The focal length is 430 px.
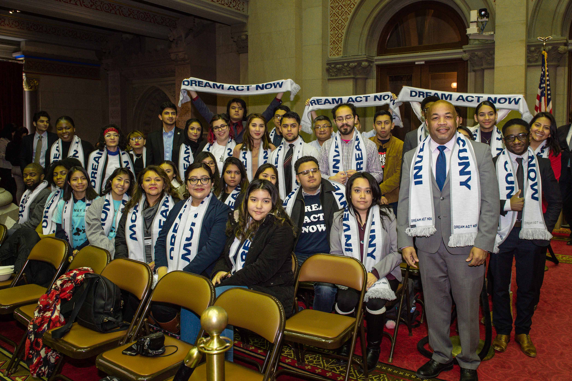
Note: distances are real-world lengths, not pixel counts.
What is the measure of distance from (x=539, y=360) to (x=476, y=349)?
1.61 ft

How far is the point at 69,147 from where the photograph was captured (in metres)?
5.54

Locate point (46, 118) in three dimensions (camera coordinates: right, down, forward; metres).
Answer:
(-3.18, -0.96, 5.68)

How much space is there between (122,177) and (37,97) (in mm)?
8371

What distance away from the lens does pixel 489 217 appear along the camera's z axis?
8.07 feet

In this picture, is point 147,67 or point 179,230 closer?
point 179,230

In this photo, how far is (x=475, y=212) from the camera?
2.45 metres

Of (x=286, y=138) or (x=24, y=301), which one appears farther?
(x=286, y=138)

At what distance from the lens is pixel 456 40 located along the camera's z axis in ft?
23.2

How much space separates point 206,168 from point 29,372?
1.84 metres

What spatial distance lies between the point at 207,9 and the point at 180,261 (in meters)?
5.53

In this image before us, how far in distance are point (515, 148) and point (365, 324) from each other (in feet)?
5.96

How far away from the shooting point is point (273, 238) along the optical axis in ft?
8.91

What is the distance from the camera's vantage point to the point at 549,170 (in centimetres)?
312

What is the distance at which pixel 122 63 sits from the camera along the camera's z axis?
1097cm

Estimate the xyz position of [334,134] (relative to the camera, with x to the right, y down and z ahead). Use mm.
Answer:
(495, -580, 4395)

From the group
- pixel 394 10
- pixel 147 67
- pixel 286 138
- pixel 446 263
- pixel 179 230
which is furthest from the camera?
pixel 147 67

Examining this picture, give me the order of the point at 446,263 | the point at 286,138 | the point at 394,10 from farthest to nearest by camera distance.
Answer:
1. the point at 394,10
2. the point at 286,138
3. the point at 446,263

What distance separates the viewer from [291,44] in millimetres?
7625

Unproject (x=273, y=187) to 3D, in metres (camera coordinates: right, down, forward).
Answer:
(-0.08, -0.02, 2.89)

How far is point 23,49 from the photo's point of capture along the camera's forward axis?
10.1 metres

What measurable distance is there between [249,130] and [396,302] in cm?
218

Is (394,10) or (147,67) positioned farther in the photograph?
(147,67)
